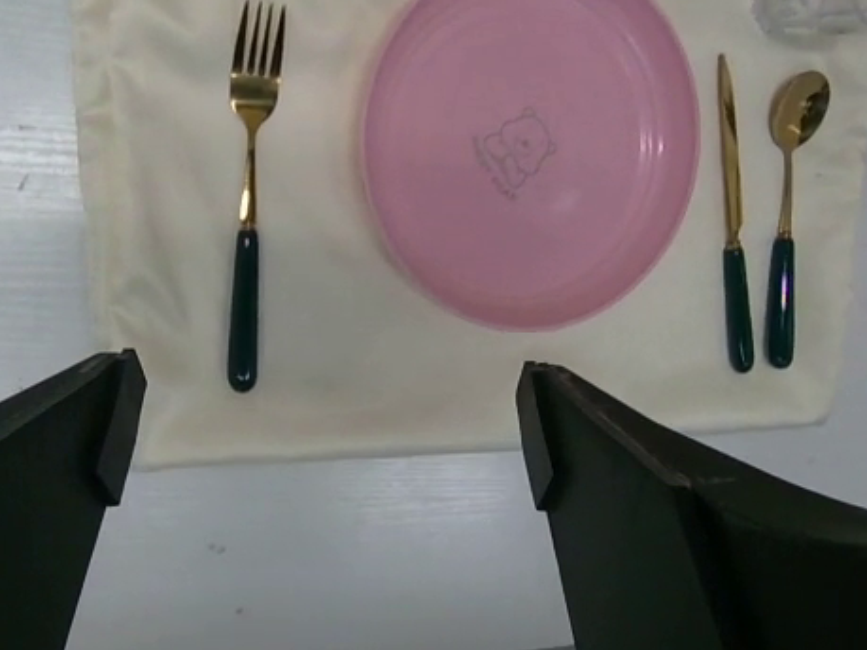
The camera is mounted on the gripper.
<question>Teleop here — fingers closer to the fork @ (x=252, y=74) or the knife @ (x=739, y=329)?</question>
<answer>the fork</answer>
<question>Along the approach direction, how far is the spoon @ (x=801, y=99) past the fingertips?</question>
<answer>approx. 29.9 cm</answer>
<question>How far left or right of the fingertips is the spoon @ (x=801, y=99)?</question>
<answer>27.7 cm right</answer>
